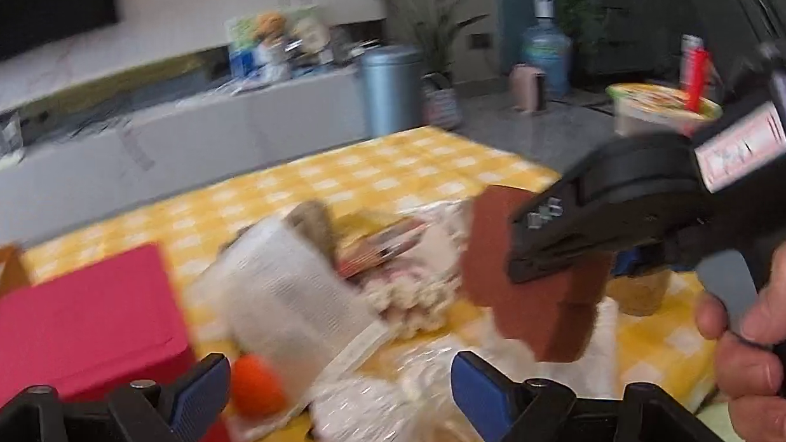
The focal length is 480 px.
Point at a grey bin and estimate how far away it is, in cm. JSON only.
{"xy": [393, 71], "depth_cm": 156.7}
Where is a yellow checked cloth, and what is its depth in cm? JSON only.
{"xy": [410, 168], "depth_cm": 56.1}
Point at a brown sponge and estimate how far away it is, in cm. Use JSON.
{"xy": [551, 312], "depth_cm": 20.2}
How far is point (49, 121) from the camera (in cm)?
147.8
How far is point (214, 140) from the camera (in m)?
1.579
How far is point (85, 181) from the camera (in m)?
1.423
